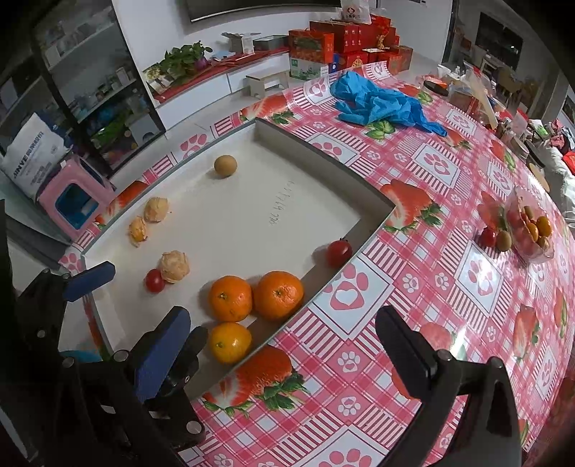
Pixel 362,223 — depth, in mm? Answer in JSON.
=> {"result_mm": 214}
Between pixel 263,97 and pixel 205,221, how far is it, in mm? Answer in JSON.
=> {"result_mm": 1548}
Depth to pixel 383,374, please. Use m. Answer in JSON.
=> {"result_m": 0.152}
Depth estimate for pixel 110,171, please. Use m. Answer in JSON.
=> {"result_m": 1.043}
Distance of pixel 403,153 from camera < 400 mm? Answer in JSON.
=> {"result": true}
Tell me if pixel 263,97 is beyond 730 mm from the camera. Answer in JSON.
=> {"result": true}
